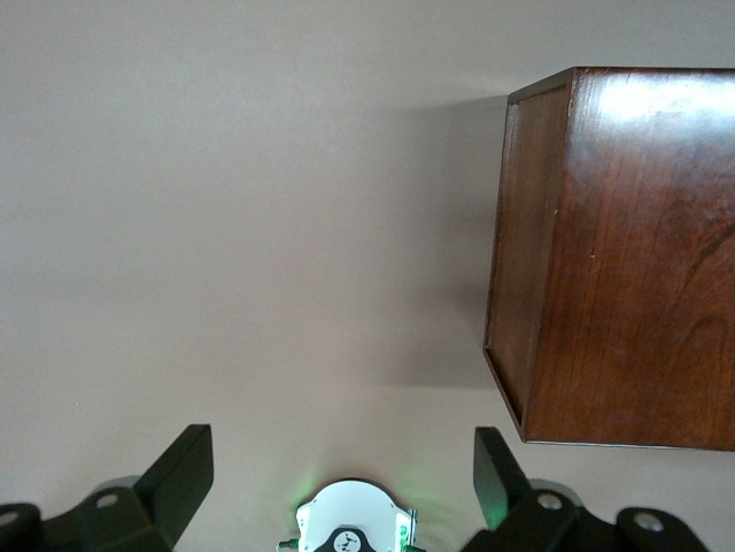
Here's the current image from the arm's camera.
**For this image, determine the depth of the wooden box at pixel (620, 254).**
around 15.1 in

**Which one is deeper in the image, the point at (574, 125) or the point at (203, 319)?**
the point at (203, 319)

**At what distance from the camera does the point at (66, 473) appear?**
around 29.3 in

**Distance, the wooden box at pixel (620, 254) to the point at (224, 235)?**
around 18.9 in

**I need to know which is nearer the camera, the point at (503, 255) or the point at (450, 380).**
the point at (503, 255)

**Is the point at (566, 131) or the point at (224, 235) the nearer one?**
the point at (566, 131)

